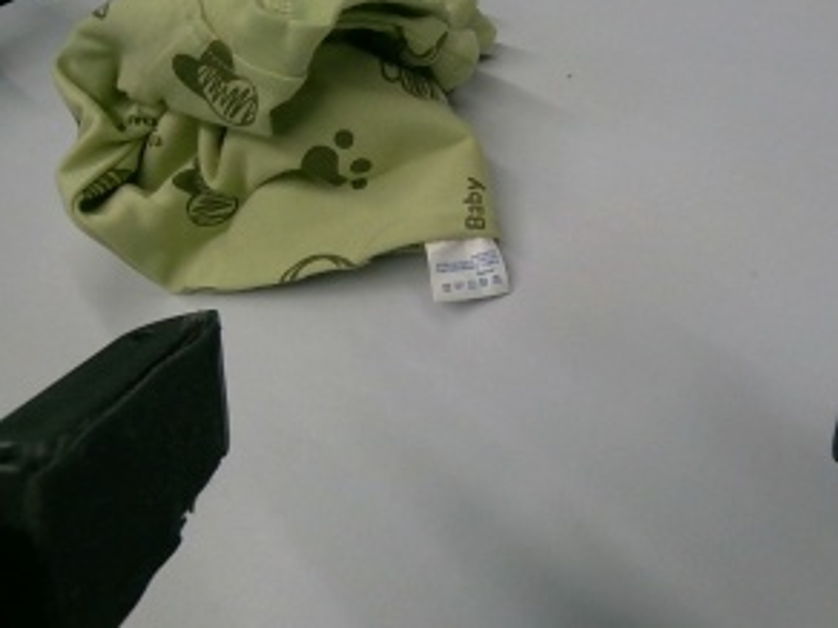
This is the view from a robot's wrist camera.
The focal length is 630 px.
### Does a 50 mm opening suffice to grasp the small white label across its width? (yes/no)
yes

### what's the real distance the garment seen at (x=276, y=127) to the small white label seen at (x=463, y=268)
82 mm

